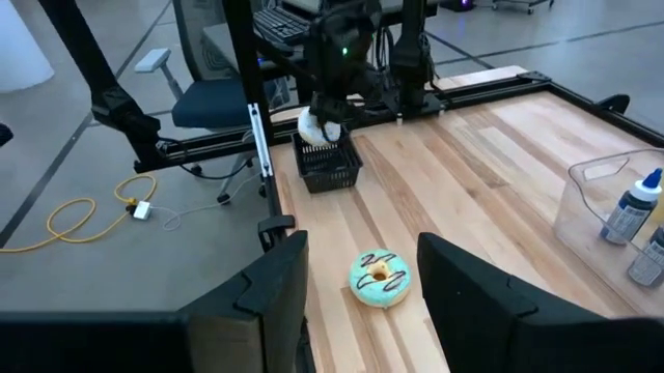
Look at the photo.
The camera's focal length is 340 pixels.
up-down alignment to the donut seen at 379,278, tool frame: 21.9 centimeters down
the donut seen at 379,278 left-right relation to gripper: Right
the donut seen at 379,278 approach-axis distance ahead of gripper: 28.9 centimeters
